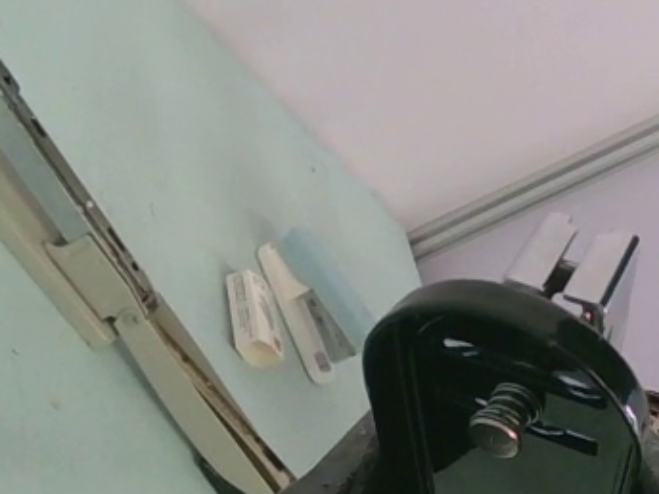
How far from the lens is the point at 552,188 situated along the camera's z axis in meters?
0.96

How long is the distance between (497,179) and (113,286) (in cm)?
64.1

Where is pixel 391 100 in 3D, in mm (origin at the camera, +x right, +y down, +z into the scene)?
(63, -141, 818)

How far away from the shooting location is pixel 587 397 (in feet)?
0.33

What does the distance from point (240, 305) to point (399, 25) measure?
0.34 m

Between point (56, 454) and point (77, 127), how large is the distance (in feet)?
0.64

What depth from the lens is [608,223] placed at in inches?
36.26

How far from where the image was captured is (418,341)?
0.11 m

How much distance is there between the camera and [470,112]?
0.85 meters

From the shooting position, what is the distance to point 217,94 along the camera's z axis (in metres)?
0.67

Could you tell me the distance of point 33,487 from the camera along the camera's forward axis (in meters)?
0.33

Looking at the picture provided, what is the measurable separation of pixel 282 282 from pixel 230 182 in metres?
0.08

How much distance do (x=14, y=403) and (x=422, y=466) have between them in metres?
0.26

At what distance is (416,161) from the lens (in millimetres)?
903

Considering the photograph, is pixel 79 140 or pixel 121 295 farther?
pixel 79 140

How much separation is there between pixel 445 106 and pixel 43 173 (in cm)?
52.6

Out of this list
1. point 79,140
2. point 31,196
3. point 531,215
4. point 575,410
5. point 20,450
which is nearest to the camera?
point 575,410

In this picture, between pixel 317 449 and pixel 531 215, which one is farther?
pixel 531 215

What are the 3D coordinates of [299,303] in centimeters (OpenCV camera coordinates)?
(-1.8, 4.0, 58.8)

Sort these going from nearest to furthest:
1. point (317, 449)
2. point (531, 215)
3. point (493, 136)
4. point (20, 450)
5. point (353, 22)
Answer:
point (20, 450) < point (317, 449) < point (353, 22) < point (493, 136) < point (531, 215)

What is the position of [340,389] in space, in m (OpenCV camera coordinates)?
(0.009, 0.106, 0.618)

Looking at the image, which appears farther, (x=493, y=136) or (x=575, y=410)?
(x=493, y=136)

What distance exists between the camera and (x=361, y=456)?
118 mm
